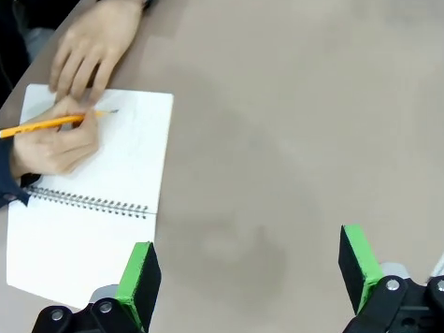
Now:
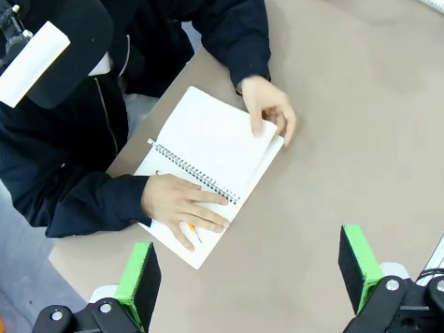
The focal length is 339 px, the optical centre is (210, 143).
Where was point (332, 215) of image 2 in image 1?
[324, 211]
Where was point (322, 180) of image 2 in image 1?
[315, 159]
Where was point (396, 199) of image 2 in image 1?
[409, 193]
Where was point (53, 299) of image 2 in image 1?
out of view
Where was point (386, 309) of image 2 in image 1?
on the gripper
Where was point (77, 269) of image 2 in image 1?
out of view
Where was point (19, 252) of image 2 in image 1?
out of view
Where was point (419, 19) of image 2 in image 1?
out of view
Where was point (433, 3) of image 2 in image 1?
out of view
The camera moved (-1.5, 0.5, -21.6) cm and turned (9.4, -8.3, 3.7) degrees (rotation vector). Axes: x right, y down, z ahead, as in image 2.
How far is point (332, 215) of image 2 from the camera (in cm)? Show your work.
Match in image 1: (324, 211)
Lens distortion: too large to triangulate
Estimated depth: about 56.5 cm
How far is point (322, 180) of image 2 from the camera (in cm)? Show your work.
Match in image 1: (315, 159)
Lens distortion: too large to triangulate
Estimated depth: about 58.9 cm
